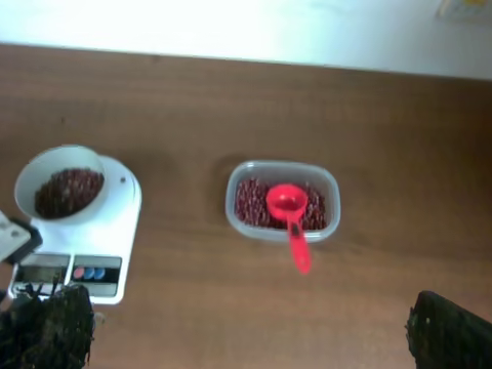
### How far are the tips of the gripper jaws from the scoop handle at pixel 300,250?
The Euclidean distance from the gripper fingertips to the scoop handle at pixel 300,250 is 32.8 cm.

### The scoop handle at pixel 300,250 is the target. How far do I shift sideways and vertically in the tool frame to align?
To center the scoop handle at pixel 300,250 on the tool axis, the gripper moves 5.4 cm right and 17.6 cm down.

